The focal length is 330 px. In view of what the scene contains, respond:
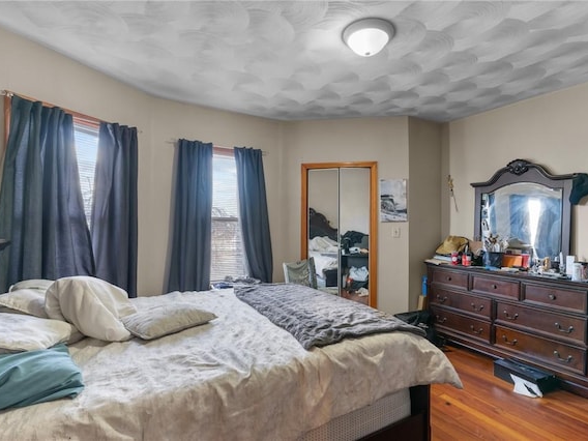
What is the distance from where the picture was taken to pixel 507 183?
325 centimetres

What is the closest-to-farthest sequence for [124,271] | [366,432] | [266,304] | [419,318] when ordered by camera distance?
[366,432] < [266,304] < [124,271] < [419,318]

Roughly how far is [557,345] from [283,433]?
246 cm

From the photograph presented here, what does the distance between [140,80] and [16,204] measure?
1.37 m

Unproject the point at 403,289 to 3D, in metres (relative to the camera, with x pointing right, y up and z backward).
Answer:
(1.23, -0.77, -3.67)

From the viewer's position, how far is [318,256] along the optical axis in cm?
389

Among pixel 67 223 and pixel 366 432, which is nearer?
pixel 366 432

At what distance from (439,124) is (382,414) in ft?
11.2

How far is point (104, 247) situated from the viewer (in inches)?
107

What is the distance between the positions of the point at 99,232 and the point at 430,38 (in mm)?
2814

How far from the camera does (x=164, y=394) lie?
3.75 feet

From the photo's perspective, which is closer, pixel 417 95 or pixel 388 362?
pixel 388 362

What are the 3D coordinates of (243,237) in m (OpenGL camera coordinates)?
(-0.54, -0.19, -3.61)

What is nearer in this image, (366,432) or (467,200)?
(366,432)

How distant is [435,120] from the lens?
3.82m

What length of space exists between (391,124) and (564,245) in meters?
2.01

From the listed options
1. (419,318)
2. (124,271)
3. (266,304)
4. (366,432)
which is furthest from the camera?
(419,318)

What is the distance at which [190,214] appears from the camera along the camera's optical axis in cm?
329

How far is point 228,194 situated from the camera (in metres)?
3.65

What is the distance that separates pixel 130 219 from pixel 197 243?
66 centimetres

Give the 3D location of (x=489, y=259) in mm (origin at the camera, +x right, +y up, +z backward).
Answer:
(1925, -382, -3203)

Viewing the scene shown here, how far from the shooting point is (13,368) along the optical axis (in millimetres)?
1080

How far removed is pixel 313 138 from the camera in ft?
12.7
